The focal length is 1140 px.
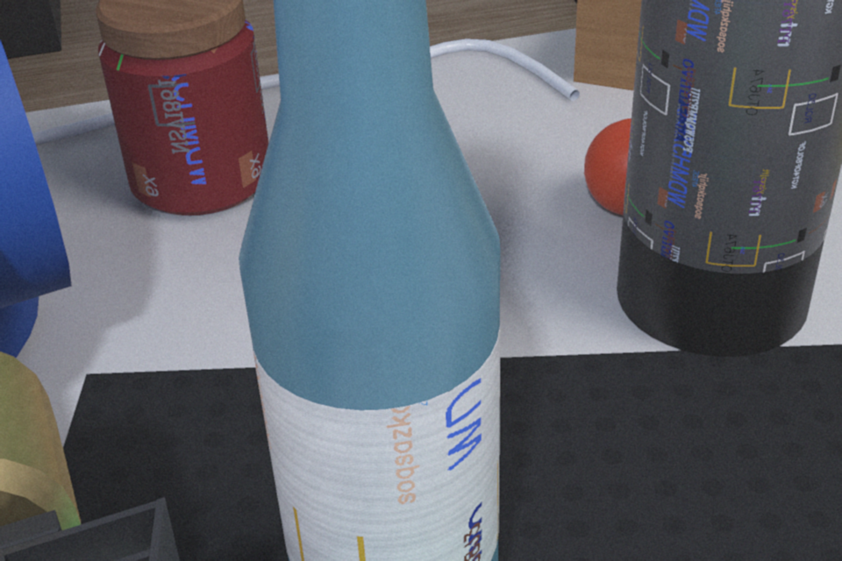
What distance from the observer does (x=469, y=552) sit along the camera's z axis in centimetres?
29.5

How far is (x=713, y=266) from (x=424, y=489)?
180 mm

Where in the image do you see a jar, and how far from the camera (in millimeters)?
(184, 101), 478 millimeters

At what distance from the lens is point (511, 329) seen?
1.474ft

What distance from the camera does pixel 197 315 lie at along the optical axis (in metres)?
0.46

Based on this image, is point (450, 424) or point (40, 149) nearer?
point (450, 424)

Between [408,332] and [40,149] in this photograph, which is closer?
[408,332]

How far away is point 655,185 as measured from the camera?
0.40 meters

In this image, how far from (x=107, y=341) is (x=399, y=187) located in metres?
0.26

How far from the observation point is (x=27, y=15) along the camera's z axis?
6.604ft

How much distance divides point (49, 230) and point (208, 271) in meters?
0.15

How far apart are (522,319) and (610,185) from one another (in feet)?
0.25

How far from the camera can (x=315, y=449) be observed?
264mm

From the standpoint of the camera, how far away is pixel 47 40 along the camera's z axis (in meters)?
2.05

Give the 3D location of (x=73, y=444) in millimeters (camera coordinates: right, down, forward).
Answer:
(-125, 59, 407)

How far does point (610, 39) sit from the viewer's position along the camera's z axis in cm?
58.6

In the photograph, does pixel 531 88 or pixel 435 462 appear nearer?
pixel 435 462

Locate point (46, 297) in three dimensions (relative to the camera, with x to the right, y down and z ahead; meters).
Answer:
(-0.157, 0.007, 0.477)
